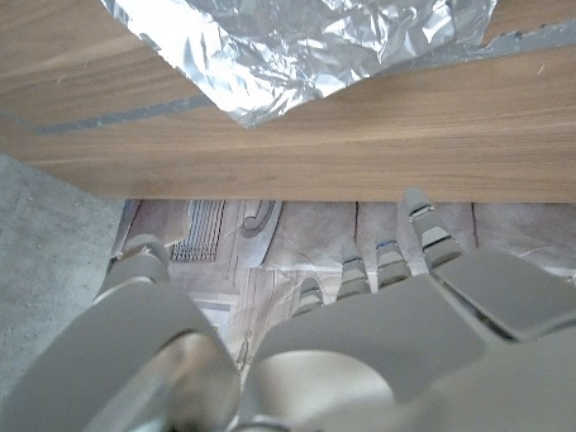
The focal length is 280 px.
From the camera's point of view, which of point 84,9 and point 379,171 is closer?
point 84,9

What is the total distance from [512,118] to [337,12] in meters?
0.198

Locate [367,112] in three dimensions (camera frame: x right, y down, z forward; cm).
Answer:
(8.8, -10.3, 30.3)

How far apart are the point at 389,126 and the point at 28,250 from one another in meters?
0.813

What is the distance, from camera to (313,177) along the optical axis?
0.461m

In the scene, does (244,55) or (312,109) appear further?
(312,109)

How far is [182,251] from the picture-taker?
0.676m

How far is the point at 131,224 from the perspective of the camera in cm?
75.1

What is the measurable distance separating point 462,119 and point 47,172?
0.855 meters

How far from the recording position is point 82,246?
30.76 inches

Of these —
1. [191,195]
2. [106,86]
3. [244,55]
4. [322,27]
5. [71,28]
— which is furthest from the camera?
[191,195]

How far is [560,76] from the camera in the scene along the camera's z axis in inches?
8.59

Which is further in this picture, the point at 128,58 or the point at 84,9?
the point at 128,58

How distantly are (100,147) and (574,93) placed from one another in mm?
645

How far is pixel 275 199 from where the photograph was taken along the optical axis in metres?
0.578

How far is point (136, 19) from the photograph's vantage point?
0.247 meters

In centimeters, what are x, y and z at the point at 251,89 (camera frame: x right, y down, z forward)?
(-3.4, -11.3, 28.1)

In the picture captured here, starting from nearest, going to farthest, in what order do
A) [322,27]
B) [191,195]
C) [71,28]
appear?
[322,27]
[71,28]
[191,195]

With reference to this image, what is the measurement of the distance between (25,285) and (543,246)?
3.282 ft

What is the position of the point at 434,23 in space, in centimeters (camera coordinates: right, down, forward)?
(10.7, -12.8, 20.1)

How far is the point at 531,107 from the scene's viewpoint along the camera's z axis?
0.817 ft

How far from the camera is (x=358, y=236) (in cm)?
48.6

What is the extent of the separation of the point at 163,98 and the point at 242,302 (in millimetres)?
358
